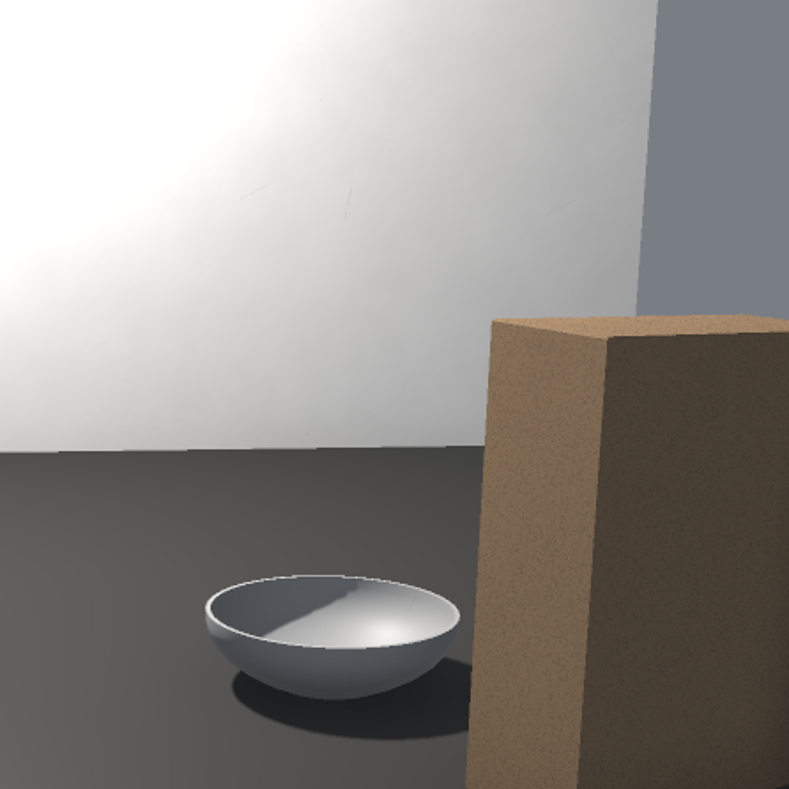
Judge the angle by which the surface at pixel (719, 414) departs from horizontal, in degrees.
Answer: 90
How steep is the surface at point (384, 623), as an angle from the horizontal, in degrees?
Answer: 46
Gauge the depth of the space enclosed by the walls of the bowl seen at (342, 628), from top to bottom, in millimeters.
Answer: 33
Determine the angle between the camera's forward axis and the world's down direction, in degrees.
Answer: 82
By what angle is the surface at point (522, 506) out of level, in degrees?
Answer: 90
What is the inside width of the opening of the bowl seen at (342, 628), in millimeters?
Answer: 116
